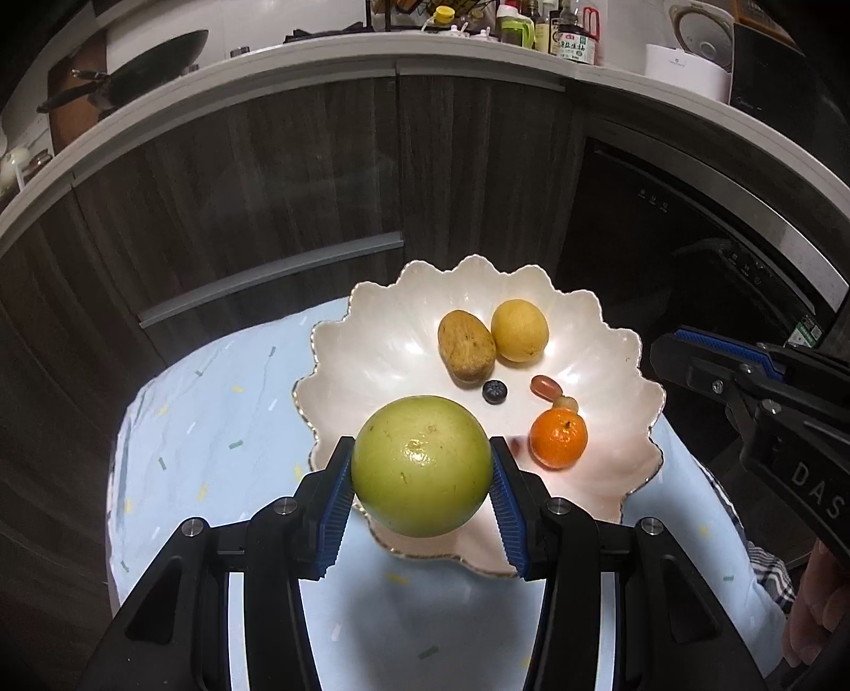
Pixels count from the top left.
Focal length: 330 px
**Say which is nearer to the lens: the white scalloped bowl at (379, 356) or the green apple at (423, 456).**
The green apple

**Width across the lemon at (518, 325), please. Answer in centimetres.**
5.1cm

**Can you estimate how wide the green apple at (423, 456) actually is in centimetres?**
4.3cm

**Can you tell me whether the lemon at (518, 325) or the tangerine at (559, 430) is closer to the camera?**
The tangerine

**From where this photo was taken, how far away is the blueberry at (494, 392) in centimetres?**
27.3cm

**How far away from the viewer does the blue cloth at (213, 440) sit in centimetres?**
25.6cm

